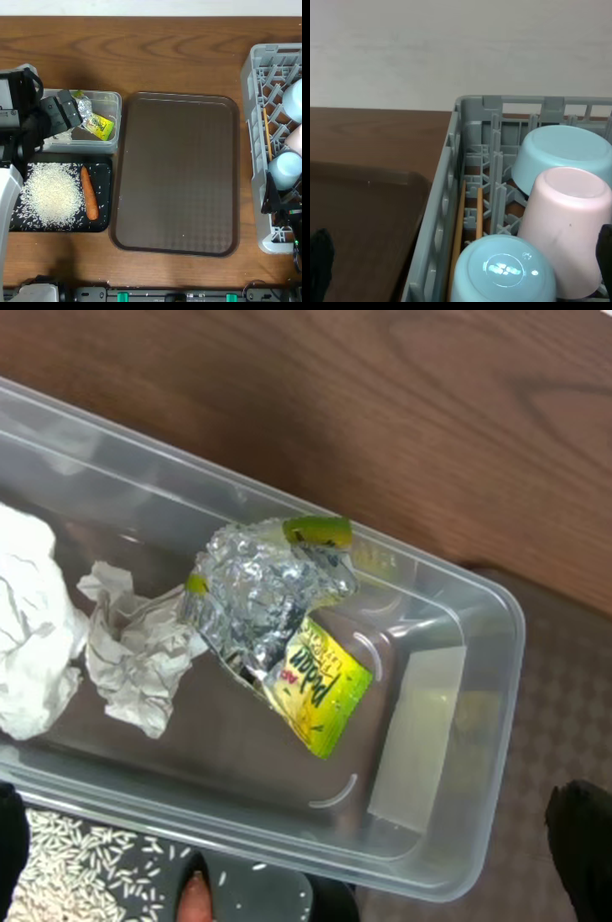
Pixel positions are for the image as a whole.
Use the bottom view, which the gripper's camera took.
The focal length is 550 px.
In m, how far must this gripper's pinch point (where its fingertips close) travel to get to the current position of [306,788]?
0.214

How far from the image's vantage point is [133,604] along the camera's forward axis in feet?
0.824

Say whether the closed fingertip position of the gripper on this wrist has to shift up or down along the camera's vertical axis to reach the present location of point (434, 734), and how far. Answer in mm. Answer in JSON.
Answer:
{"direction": "down", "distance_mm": 23}

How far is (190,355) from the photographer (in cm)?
32.6

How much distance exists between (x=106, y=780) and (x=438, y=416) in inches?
11.99

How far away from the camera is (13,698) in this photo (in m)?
0.244

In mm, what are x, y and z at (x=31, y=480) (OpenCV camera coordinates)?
(-130, -64, 254)

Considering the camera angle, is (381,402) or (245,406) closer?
(245,406)

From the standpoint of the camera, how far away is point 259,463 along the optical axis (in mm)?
328

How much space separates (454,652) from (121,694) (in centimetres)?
16.2

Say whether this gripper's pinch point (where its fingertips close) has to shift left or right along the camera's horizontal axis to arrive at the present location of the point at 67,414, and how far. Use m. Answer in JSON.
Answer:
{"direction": "left", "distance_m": 0.083}

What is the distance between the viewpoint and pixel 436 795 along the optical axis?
248mm

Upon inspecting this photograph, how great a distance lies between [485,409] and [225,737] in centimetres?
28.5

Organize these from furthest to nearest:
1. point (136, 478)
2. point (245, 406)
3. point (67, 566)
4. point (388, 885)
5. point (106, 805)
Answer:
1. point (245, 406)
2. point (67, 566)
3. point (136, 478)
4. point (388, 885)
5. point (106, 805)

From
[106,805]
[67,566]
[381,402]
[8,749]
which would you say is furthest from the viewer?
[381,402]

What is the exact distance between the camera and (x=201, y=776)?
28.4cm

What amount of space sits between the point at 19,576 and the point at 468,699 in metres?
0.213

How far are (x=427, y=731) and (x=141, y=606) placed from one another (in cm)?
15.0

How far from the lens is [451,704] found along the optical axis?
0.867 ft

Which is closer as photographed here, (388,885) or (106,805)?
(106,805)

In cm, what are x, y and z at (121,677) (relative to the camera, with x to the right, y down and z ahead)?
(-8.5, 2.8, 25.0)

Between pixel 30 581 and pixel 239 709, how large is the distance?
0.122 m

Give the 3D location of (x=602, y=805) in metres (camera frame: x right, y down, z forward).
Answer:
(0.043, 0.028, 0.081)

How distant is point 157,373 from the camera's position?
1.041 ft

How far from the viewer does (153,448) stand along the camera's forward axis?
8.09 inches

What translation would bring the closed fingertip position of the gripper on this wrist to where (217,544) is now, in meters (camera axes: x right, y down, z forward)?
(-0.033, -0.064, 0.139)
